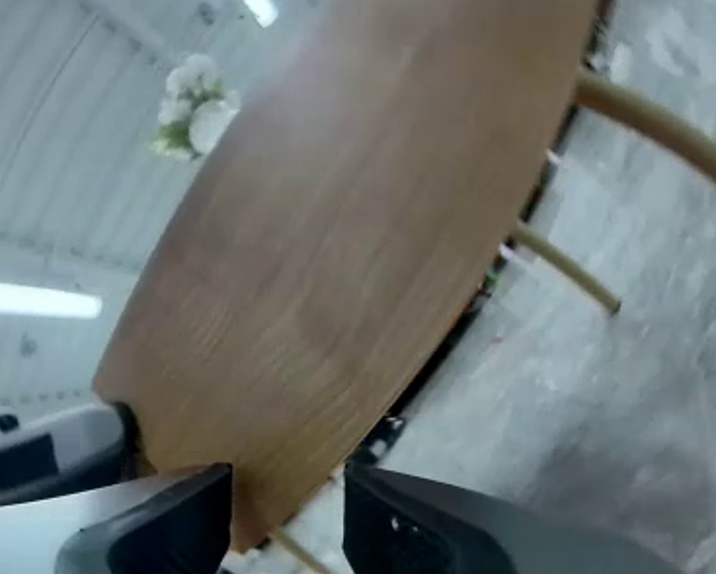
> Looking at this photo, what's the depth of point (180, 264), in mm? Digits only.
111
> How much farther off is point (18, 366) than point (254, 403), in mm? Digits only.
1500
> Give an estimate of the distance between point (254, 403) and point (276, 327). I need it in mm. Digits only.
32
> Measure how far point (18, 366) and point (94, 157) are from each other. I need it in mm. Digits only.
2217
